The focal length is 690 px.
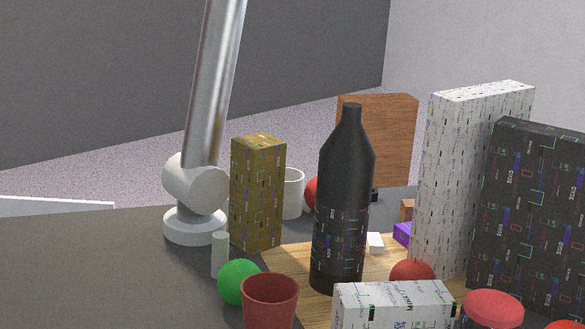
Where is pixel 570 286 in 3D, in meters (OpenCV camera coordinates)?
(0.427, 0.187, 1.073)

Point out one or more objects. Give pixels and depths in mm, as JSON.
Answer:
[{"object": "cylinder", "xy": [219, 251], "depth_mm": 1127}, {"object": "ball", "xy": [234, 278], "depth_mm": 1044}, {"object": "box", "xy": [256, 191], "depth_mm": 1179}]

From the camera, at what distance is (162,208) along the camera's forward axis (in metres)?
1.377

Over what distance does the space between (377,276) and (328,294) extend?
11.2 cm

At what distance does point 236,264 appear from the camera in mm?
1057

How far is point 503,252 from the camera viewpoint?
1.117 meters

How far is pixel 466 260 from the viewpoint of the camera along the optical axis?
3.955 ft

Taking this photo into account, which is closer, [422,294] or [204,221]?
[422,294]

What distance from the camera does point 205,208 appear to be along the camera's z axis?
122.6 centimetres

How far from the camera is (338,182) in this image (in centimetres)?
104.6

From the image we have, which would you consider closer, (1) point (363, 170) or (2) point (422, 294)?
(2) point (422, 294)

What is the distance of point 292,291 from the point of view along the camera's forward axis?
0.964 metres

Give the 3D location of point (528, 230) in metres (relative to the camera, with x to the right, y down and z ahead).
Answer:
(0.367, 0.103, 1.084)

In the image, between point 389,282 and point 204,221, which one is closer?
point 389,282

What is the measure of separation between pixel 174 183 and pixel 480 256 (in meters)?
0.537

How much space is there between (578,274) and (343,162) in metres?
0.397

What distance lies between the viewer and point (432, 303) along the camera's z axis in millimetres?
952

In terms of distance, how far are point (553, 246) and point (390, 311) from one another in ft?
1.000
